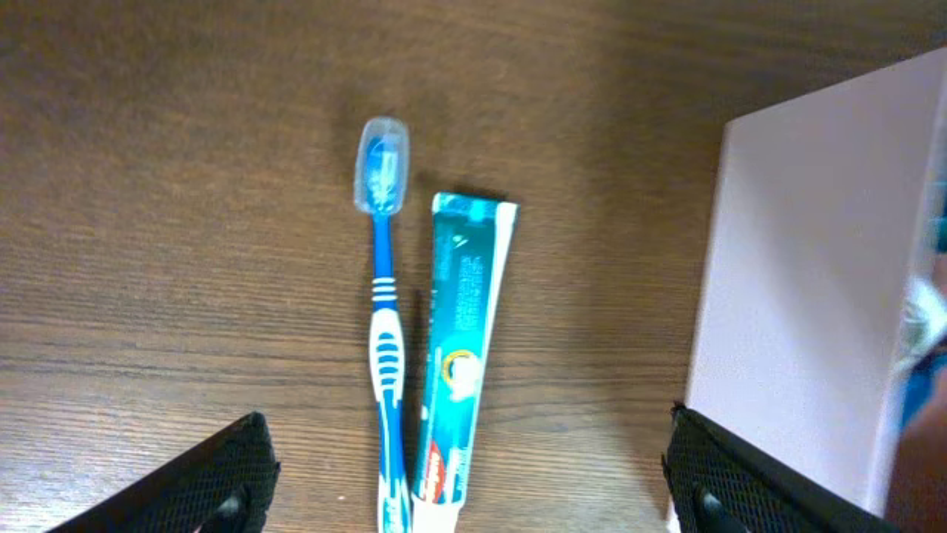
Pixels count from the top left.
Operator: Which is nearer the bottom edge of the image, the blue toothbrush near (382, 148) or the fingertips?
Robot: the fingertips
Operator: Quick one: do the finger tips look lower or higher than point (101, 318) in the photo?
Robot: lower
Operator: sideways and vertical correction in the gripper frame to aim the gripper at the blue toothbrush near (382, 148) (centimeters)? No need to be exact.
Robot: left: 3 cm; up: 3 cm
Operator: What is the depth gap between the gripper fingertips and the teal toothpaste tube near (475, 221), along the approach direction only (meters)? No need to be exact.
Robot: approximately 0.11 m
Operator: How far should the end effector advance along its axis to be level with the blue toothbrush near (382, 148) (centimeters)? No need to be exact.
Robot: approximately 11 cm
